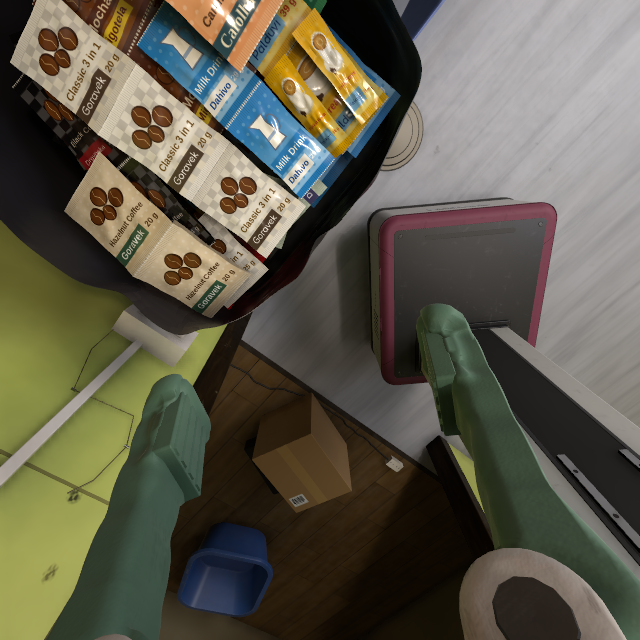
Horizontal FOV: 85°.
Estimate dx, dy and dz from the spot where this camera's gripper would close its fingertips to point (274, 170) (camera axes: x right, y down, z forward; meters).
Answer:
(-0.043, -0.178, 0.231)

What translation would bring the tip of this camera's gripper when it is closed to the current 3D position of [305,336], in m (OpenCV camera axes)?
(-0.041, 0.032, 0.956)

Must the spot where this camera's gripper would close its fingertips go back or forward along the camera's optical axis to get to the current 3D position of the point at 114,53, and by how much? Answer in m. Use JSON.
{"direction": "forward", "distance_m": 0.185}

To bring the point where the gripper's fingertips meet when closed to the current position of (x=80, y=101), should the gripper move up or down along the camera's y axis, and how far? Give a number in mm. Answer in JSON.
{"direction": "up", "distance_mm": 230}

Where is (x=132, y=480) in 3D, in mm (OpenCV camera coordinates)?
(-50, 42, 91)

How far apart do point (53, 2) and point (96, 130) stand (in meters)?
0.107

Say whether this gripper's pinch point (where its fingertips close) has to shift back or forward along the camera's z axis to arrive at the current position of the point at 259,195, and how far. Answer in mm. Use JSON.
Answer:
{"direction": "forward", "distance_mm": 243}

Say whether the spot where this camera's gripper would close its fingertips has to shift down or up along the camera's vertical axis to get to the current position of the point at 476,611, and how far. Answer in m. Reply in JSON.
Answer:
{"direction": "down", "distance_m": 0.018}

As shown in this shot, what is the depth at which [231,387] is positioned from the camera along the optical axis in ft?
3.785

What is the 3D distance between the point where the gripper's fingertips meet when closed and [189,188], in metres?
0.315

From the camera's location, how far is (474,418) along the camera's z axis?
0.264ft

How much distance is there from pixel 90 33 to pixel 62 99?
0.065 metres

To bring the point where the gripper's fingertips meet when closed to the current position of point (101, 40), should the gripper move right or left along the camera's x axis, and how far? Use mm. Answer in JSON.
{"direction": "left", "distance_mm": 196}

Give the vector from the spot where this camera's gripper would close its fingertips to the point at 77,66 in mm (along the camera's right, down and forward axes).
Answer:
(-222, -257, 189)

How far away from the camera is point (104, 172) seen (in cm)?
35.5

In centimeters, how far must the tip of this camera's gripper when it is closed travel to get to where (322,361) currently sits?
99.9

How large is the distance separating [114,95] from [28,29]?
0.093 meters

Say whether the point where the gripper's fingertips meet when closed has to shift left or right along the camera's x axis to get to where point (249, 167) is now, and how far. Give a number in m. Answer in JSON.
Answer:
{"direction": "left", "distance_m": 0.070}

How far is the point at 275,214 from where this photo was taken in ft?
1.268

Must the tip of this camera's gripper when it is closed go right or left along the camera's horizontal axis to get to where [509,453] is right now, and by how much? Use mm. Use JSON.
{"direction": "right", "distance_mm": 42}
